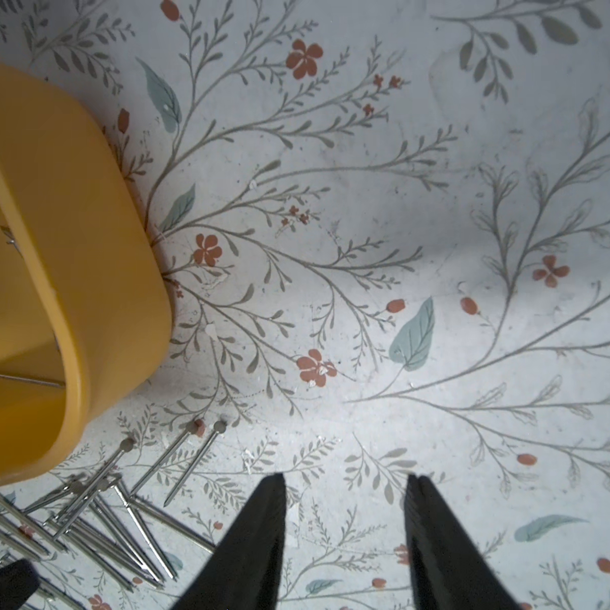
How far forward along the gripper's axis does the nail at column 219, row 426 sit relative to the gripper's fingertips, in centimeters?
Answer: 7.5
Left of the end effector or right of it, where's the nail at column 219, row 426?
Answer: left
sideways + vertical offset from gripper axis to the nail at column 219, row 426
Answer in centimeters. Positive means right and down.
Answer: [-7.2, 5.4]
